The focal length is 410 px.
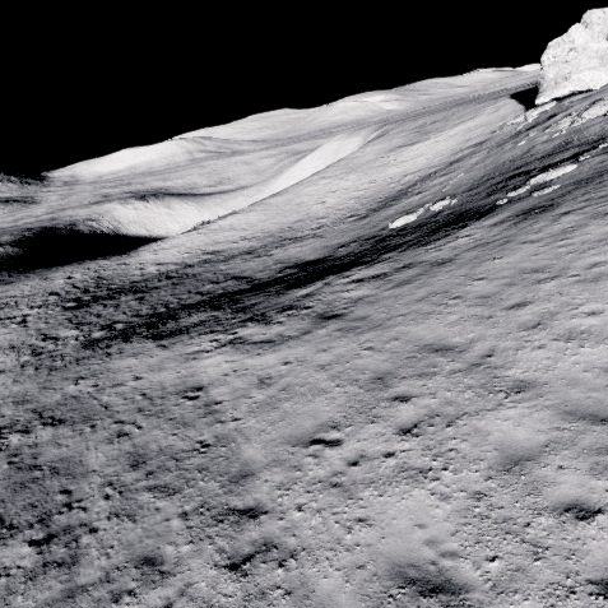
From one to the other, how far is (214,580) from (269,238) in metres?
36.9

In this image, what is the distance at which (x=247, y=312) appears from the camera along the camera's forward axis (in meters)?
21.3

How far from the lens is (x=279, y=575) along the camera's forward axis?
758cm

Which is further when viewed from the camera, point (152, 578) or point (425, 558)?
point (152, 578)

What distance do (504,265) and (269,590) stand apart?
11166 mm

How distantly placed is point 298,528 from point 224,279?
25535 mm

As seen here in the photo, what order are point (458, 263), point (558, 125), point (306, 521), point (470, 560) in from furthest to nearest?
point (558, 125), point (458, 263), point (306, 521), point (470, 560)

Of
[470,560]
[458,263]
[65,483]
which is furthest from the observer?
[458,263]

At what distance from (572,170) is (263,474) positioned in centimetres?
1978

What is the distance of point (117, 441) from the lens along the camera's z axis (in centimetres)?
1370

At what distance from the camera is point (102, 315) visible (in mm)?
31398

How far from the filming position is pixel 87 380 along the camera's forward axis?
1976 cm

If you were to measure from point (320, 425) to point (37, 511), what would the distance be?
27.0 ft

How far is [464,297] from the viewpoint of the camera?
12.8m

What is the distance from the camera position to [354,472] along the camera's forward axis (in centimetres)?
881

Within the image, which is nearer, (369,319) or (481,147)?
(369,319)

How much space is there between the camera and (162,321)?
84.1ft

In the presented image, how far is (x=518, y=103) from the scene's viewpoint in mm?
45556

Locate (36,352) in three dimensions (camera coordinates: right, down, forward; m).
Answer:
(-17.31, 2.99, 26.82)

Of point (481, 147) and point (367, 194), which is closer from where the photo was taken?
point (481, 147)

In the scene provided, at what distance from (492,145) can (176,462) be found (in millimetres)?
36219

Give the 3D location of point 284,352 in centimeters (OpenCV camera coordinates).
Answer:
(-68, 166, 1486)

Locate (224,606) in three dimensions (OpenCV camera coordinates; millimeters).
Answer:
(-1345, 5088, 7479)
